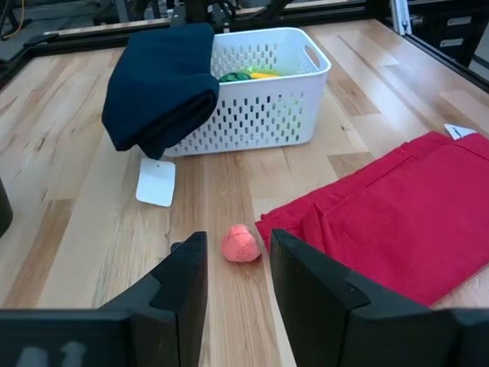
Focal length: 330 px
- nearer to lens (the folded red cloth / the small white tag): folded red cloth
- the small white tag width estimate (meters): 0.04
